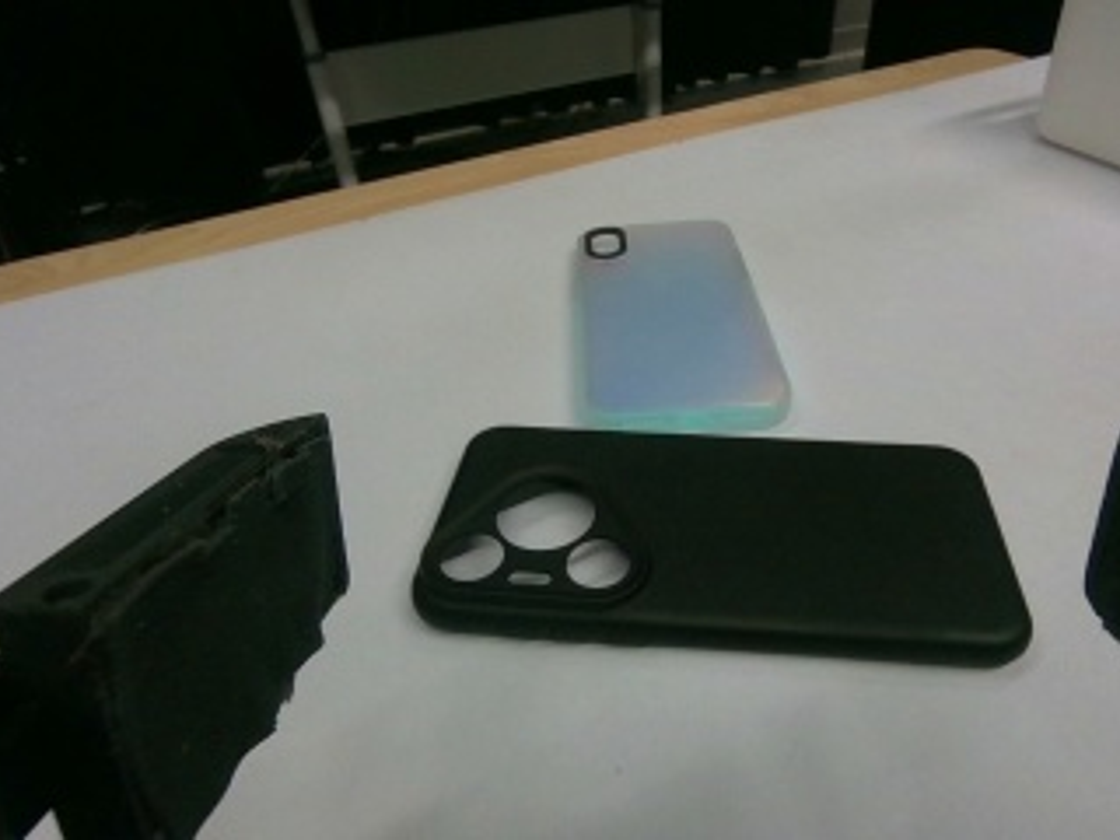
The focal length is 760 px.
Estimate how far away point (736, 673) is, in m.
0.195
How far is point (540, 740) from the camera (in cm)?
18.2
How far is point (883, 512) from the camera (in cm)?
22.2
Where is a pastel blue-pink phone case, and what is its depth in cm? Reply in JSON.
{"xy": [673, 323], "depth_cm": 30.6}
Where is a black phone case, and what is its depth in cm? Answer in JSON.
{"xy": [726, 540], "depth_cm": 21.5}
